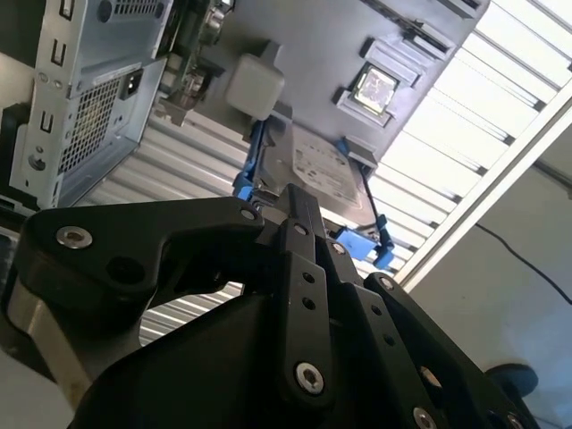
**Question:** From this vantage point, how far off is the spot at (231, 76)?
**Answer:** Roughly 19.8 cm from the viewpoint.

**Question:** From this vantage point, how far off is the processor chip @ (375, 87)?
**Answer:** Roughly 32.3 cm from the viewpoint.

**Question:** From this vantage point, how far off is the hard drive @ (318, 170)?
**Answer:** Roughly 28.1 cm from the viewpoint.

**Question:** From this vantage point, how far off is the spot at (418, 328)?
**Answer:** Roughly 9.9 cm from the viewpoint.

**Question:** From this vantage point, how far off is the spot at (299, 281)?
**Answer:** Roughly 8.9 cm from the viewpoint.

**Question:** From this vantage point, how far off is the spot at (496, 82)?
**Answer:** Roughly 33.4 cm from the viewpoint.

